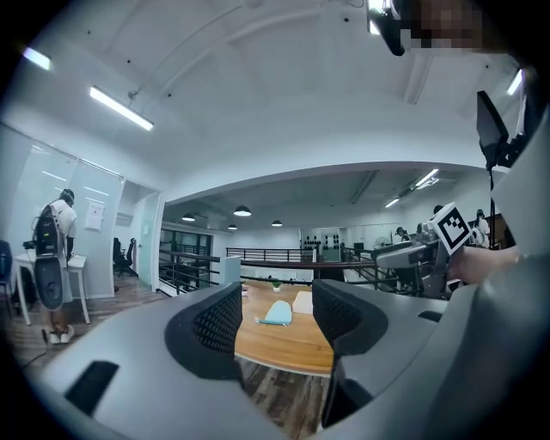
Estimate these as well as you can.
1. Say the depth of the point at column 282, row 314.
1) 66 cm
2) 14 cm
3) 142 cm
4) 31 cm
1) 66 cm
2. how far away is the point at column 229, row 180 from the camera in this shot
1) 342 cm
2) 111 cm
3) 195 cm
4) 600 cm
3) 195 cm
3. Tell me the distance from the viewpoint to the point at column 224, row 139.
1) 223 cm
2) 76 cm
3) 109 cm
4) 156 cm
1) 223 cm
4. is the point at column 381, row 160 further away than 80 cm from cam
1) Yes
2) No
1) Yes
